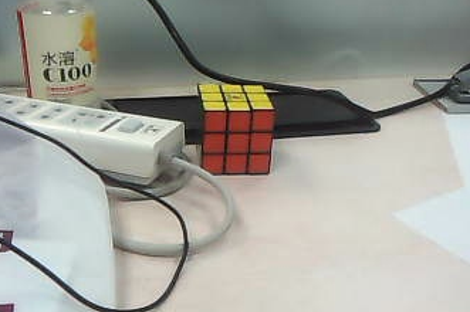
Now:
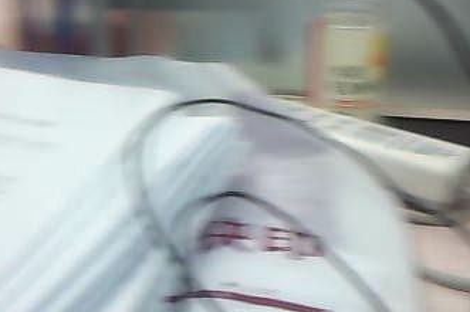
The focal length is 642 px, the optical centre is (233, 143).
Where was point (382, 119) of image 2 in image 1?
[109, 102]
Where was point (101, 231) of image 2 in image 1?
out of view
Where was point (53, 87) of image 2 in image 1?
out of view
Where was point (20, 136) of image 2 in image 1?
out of view
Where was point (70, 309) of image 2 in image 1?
out of view
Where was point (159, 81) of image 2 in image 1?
out of view
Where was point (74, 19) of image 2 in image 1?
out of view
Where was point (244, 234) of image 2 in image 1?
out of view
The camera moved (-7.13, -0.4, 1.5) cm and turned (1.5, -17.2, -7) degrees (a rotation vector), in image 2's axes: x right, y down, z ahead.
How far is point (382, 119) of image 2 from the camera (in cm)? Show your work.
Same point in image 1: (109, 102)
Lens distortion: small
Corrected for the turn = (109, 102) rotated by (-1.5, 17.2, 7) degrees = (308, 116)
Shift in x = 308 − 382 = -74 px
Pixels from centre = 308 − 233 = 75 px
Depth = (focal length × move right − pixels from centre × move ahead) ÷ shift = (642 × (-7.13) − 75 × 1.5) ÷ (-74) = (-4577.46 − 112.5) ÷ (-74) = -4689.96 ÷ (-74) = 63.4 cm
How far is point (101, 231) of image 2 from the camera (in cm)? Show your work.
Same point in image 1: out of view, so can't triangulate
Depth ≈ 30.8 cm
